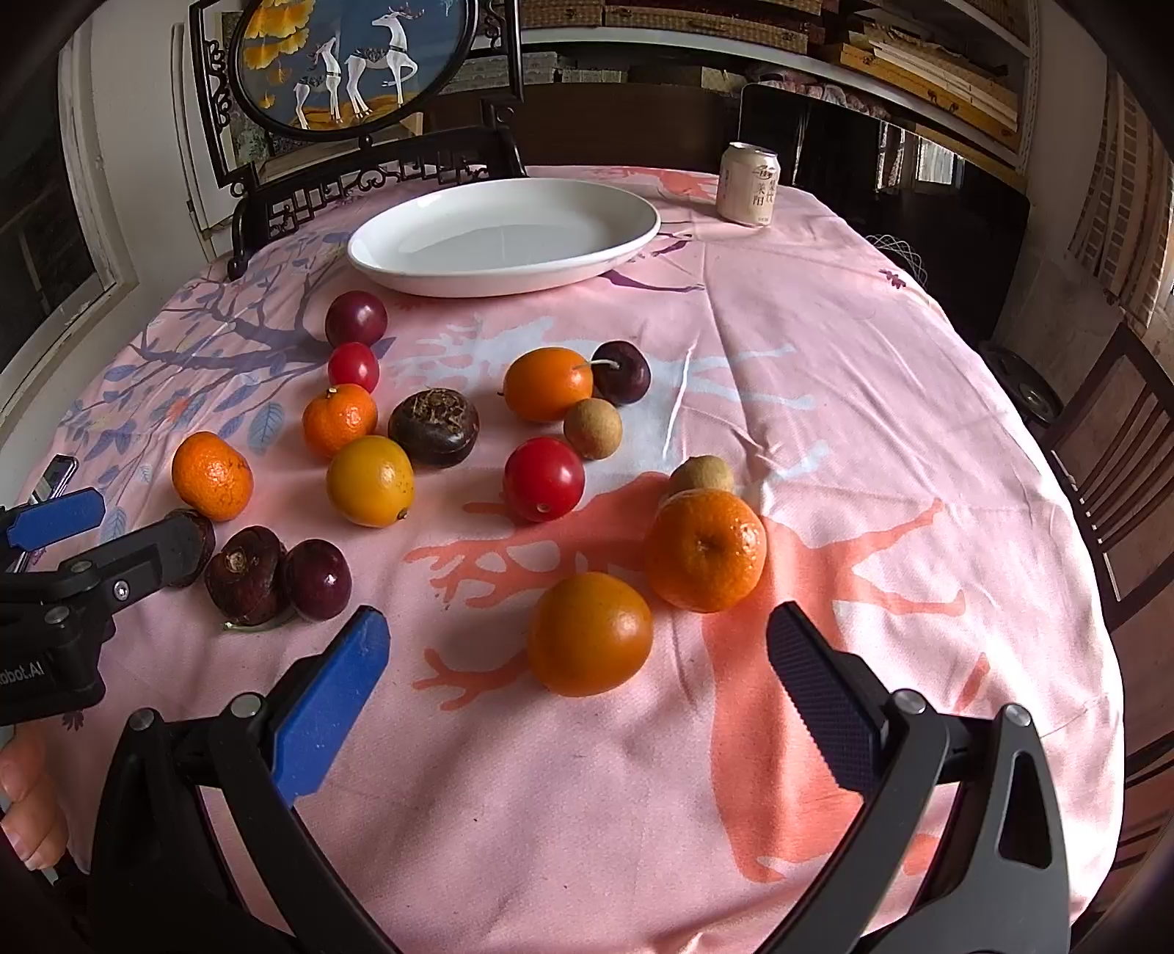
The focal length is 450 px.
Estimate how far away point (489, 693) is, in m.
0.133
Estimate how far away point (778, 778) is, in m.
0.110
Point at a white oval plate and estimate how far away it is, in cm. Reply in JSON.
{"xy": [499, 236], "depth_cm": 35.9}
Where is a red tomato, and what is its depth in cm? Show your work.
Position in the image: (544, 472)
Endpoints: (544, 437), (544, 521)
Apparent size = 521 - 437 = 84 px
Actual size ≈ 3.1 cm
Depth = focal length × actual size / apparent size = 450 × 3.1 / 84 = 16.6 cm
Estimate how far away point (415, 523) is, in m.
0.175
